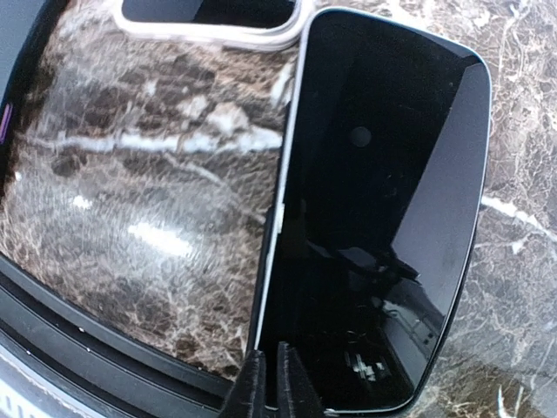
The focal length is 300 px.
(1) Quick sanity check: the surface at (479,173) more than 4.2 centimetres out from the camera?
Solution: Yes.
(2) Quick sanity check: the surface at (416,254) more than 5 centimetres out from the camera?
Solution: Yes.
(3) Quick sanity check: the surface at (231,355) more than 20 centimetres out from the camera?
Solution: No.
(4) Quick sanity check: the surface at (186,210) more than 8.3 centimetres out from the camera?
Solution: Yes.
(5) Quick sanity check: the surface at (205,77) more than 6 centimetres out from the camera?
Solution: Yes.
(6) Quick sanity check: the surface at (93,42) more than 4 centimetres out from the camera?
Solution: Yes.
